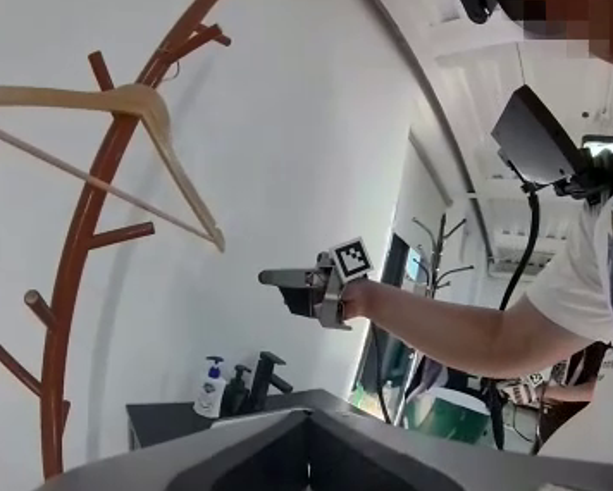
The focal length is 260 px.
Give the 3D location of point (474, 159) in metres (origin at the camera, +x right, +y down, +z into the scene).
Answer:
(1.568, -0.857, 2.204)

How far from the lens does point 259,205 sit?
807 mm

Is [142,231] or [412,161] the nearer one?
[142,231]

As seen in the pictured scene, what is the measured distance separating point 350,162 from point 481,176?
209.7 cm

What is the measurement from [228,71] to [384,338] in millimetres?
2041

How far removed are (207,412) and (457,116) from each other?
235.8 centimetres

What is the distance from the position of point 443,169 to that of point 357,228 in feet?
5.479

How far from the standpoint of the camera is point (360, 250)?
17.60 inches

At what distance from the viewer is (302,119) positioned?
0.915m

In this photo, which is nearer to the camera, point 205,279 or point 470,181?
point 205,279

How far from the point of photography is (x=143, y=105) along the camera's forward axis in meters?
0.299

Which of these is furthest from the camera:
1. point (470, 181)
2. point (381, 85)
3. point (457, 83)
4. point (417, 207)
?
point (470, 181)

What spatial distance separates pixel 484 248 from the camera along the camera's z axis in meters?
3.763

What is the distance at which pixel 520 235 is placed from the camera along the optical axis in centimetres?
328.2

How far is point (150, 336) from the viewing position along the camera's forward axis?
0.576 metres

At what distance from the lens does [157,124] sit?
326 mm

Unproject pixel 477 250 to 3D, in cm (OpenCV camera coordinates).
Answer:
(255.3, 1.2, 349.1)

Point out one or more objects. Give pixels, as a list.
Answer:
- hanger (86, 135)
